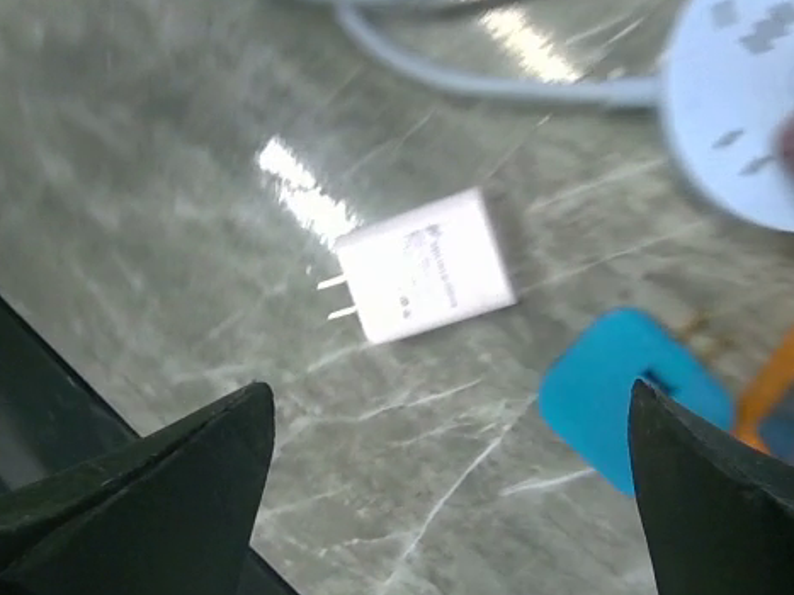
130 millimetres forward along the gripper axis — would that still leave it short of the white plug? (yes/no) no
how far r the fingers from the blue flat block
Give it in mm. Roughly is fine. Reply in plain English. Distance is 118 millimetres.
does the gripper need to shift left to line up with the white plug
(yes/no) yes
